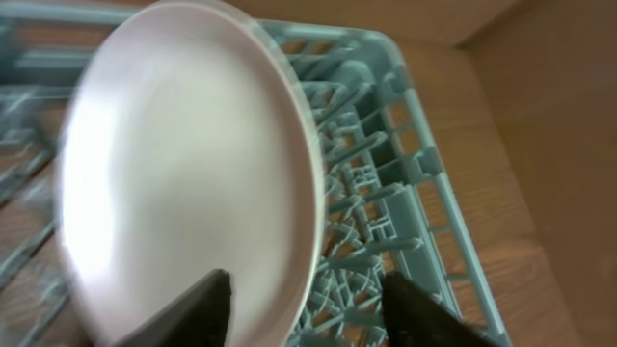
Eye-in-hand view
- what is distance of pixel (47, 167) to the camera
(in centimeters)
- The camera is 24.1 centimeters from pixel (47, 167).
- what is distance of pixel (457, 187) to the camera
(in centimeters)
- The camera is 48.8 centimeters from pixel (457, 187).
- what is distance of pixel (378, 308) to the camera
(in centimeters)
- The camera is 33.7 centimeters from pixel (378, 308).
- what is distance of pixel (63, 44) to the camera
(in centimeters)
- The camera is 20.8 centimeters from pixel (63, 44).
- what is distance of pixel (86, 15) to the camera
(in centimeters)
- The camera is 19.4 centimeters from pixel (86, 15).
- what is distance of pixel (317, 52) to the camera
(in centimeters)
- The camera is 32.9 centimeters from pixel (317, 52).
